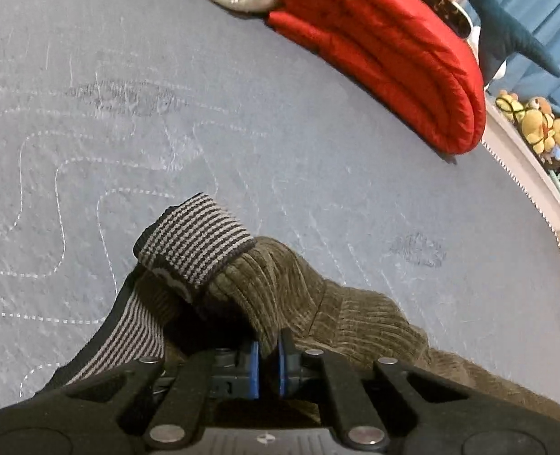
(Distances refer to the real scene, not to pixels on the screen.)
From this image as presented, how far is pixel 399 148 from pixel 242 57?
1.124 feet

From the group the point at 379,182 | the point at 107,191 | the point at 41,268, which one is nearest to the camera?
the point at 41,268

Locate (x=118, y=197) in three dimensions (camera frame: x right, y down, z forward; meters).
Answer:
(-0.137, -0.027, 0.268)

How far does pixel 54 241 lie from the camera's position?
217 millimetres

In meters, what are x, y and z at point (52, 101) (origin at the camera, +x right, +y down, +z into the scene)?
(-0.239, -0.141, 0.286)

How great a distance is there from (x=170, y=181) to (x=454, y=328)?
1.284 ft

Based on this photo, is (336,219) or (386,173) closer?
(336,219)

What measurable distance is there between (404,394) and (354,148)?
0.496 metres

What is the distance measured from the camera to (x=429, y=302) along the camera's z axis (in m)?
0.401

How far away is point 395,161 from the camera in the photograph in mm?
588

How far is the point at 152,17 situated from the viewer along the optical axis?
49.0 cm

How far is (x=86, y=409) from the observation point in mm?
58

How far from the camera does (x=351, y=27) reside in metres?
0.649

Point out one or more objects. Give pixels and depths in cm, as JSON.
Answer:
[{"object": "grey mattress", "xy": [142, 131], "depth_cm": 32.4}]

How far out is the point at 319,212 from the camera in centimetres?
38.7

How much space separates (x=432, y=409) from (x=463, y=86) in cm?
74.9

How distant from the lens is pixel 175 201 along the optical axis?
0.295 metres

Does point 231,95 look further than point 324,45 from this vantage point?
No
